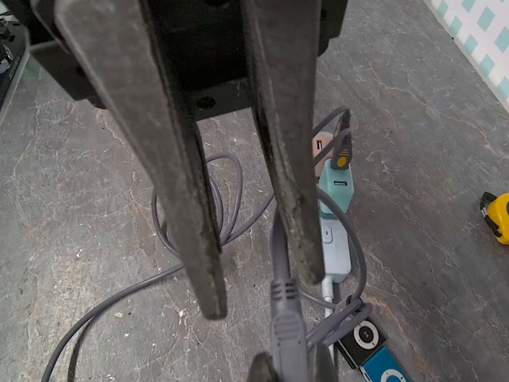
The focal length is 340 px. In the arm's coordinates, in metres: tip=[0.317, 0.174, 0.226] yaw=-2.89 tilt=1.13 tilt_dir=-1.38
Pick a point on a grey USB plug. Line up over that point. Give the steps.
Grey USB plug: at (289, 344)
Going straight down, the gripper lands at: (284, 380)
Offset right in the picture ≈ 0.000 m
Offset up in the picture ≈ 0.006 m
Picture right, in the arm's axes = (cos(yaw), sin(yaw)) = (cos(-2.89), sin(-2.89)) = (-0.969, -0.249)
Picture up, in the arm's axes = (-sin(yaw), cos(yaw)) = (0.249, -0.969)
Move = offset right · picture right + offset up · picture up = 0.000 · (-0.969, -0.249) + 0.006 · (0.249, -0.969) = (0.001, -0.006) m
New position = tip + move = (0.317, 0.174) + (0.001, -0.006) = (0.318, 0.168) m
Distance to move = √(0.001² + (-0.006)²) = 0.006 m
Lined up already (within 0.02 m)? 0.006 < 0.02, so yes
